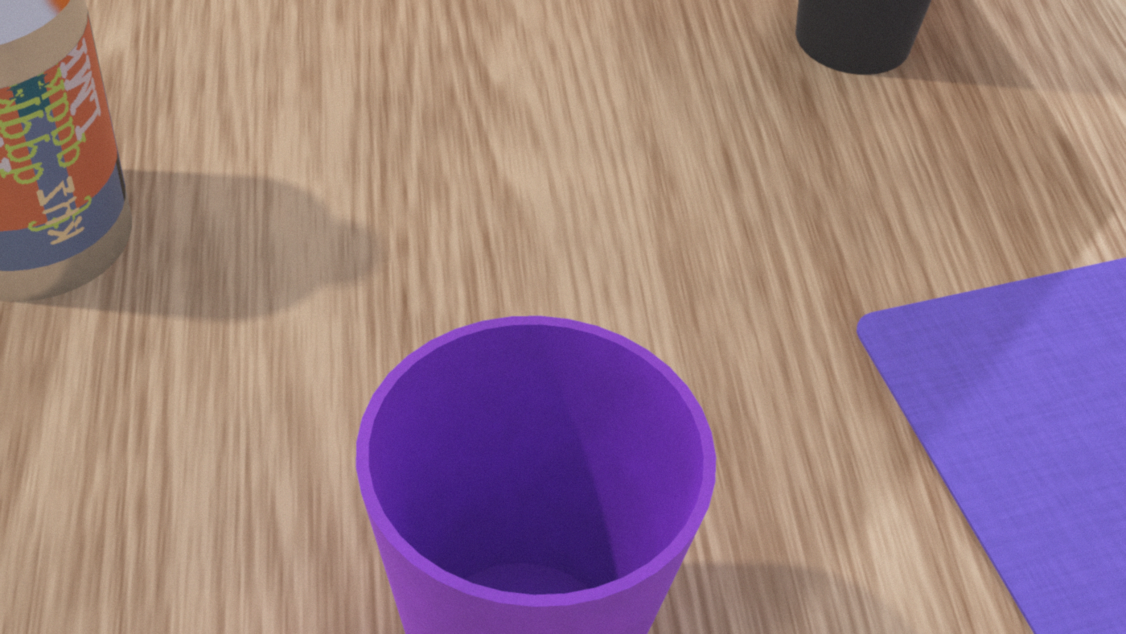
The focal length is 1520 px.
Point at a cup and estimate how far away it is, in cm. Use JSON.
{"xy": [533, 479], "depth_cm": 42.7}
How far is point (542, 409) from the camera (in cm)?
40.9
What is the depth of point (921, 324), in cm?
52.7
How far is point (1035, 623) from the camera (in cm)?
44.9
